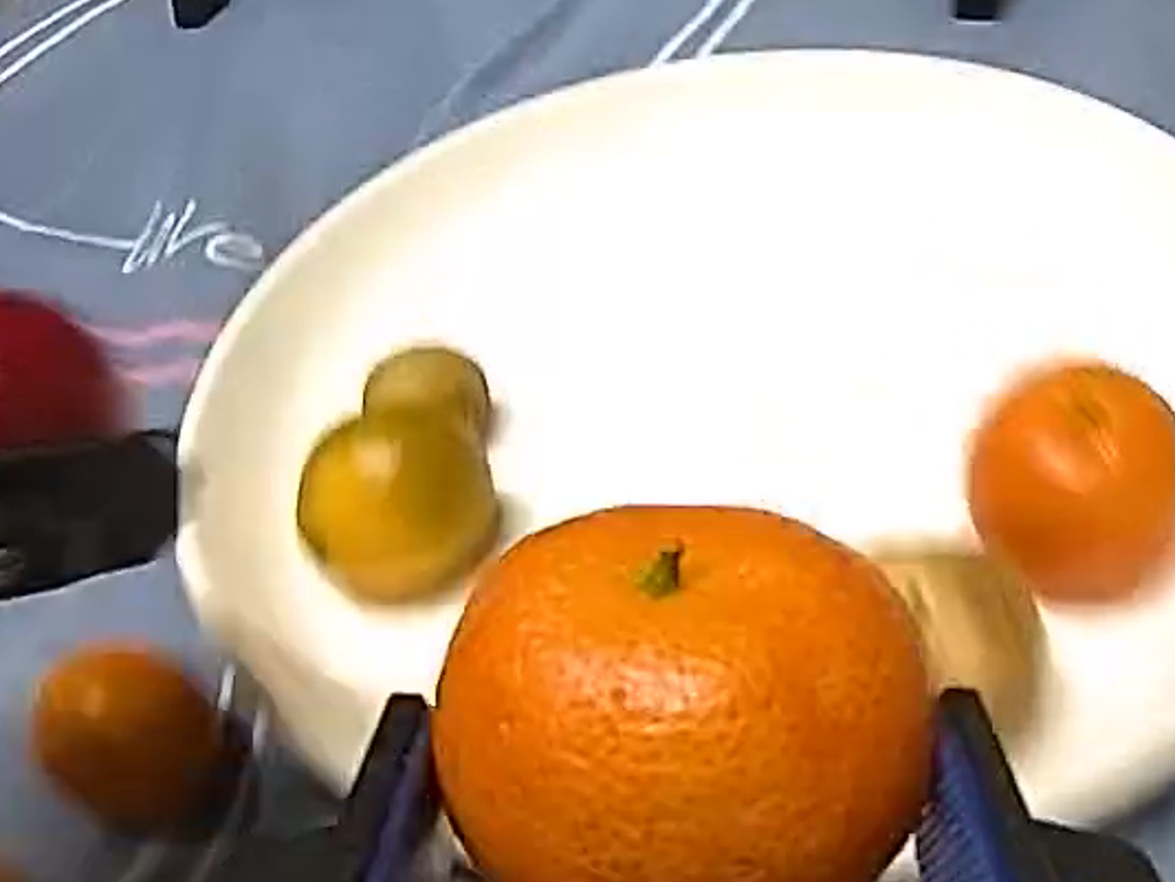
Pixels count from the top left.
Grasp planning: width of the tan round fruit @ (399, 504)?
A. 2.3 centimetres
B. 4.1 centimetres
B
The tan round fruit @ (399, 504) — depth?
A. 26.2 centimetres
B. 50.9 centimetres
A
